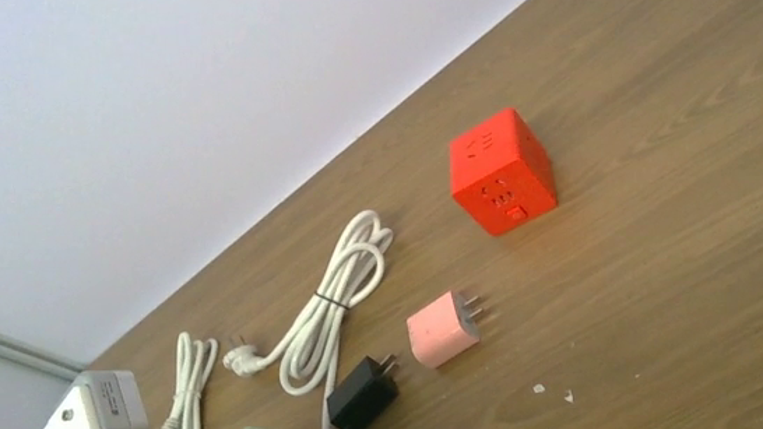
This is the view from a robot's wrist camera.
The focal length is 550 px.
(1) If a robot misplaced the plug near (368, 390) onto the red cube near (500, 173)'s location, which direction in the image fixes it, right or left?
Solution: Left
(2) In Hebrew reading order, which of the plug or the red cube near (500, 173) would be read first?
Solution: The red cube
